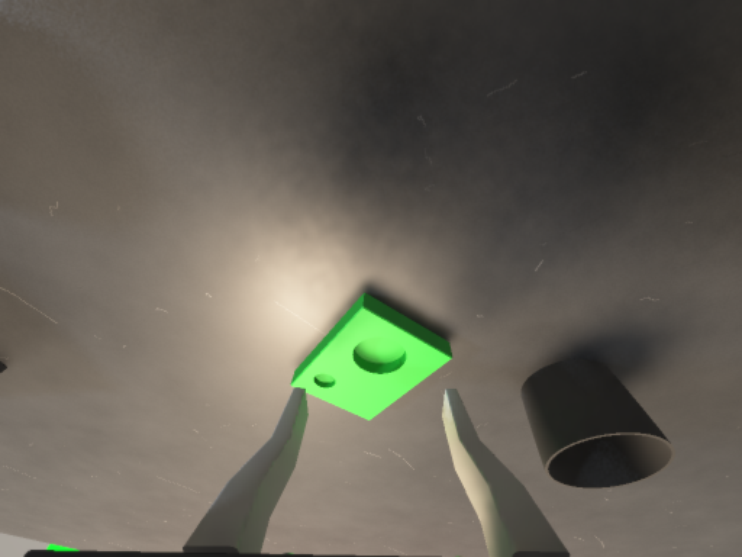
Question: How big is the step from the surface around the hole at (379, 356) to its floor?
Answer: About 6 mm.

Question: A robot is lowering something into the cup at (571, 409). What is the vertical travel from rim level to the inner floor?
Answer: About 29 mm.

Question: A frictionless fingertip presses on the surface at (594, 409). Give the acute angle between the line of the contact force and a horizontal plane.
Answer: About 3 degrees.

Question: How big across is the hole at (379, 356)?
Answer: About 24 mm.

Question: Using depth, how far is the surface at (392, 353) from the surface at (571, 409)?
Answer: About 76 mm.

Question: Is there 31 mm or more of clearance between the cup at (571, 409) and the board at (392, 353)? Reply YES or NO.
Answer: YES.

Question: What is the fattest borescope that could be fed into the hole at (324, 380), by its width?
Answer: About 11 mm.

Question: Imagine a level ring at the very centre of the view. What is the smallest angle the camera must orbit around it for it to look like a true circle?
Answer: About 35 degrees.

